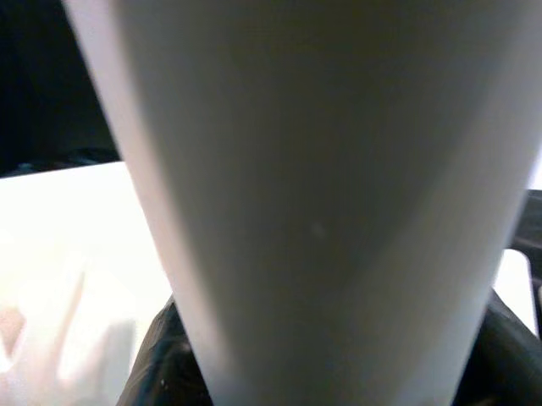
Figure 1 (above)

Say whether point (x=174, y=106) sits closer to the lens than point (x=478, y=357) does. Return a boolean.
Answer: True
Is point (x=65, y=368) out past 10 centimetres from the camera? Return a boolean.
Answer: True
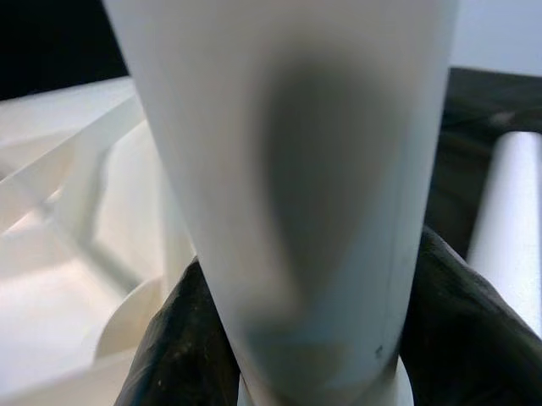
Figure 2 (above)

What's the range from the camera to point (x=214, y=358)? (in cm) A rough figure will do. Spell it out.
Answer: Six centimetres
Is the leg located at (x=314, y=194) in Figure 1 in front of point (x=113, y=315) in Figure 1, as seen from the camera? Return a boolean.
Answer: True
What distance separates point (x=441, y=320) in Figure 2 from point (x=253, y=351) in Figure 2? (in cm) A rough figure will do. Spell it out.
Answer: Three centimetres
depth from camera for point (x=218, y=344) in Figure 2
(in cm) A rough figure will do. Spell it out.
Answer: Six centimetres
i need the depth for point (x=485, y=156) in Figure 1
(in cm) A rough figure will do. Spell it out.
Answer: Five centimetres
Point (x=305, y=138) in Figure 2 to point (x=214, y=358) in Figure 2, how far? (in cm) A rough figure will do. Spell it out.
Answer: Four centimetres
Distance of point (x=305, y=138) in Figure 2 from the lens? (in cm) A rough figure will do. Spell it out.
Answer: Five centimetres
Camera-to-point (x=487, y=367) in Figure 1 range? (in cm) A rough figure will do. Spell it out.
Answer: Six centimetres
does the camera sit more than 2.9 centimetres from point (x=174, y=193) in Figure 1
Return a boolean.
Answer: True
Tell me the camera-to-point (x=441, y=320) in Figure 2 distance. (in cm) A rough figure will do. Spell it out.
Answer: Six centimetres
